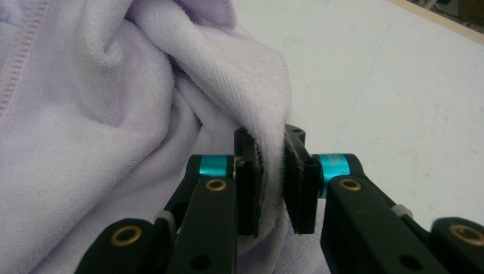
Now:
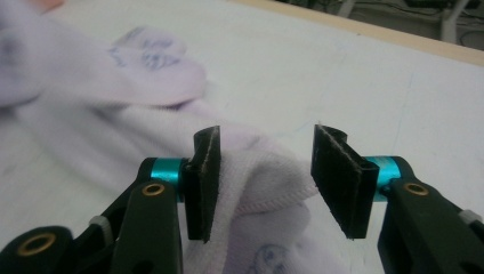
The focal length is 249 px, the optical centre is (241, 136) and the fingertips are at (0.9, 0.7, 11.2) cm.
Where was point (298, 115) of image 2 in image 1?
[276, 43]
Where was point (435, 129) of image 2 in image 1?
[402, 74]
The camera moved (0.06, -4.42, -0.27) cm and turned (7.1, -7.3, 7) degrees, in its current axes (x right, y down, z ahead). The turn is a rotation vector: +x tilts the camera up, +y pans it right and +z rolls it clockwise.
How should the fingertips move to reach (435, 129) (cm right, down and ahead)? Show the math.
In image 1: (402, 74)
Lens distortion: small
With the camera's turn undone = (402, 74) rotated by (-7.1, 7.3, -7) degrees = (438, 79)
Shift in y = 79 - 129 = -50 px
Pixels from centre = 79 - 136 = -57 px
Depth = (focal length * move down - pixels from centre * move ahead) / shift = (249 * (-4.42) - (-57) * (-0.27)) / (-50) = (-1100.58 - 15.39) / (-50) = -1115.97 / (-50) = 22.3 cm
Right of the camera: about 17.5 cm
Down from the camera: about -0.6 cm
From the fingertips = (right, down, depth) - fingertips = (17.5, -0.6, 22.3) - (0.9, 0.7, 11.2) = (16.6, -1.3, 11.1) cm
Is that point where the fingertips would close? no
